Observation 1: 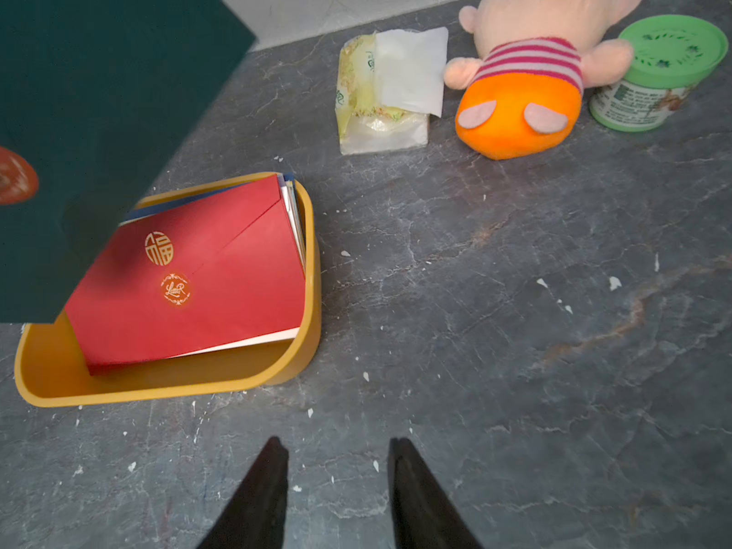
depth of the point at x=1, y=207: 13.5 cm
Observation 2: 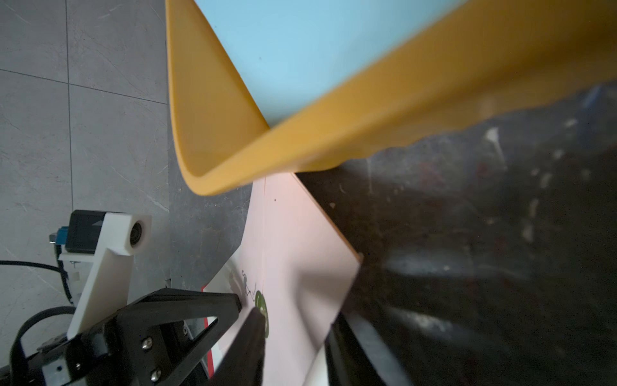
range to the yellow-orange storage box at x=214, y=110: 10.4 cm
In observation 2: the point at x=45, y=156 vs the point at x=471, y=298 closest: the point at x=471, y=298
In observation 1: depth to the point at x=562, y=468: 20.3 cm
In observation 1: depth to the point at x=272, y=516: 7.9 cm
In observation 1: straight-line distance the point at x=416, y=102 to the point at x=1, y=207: 29.6 cm
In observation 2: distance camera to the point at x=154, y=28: 55.9 cm
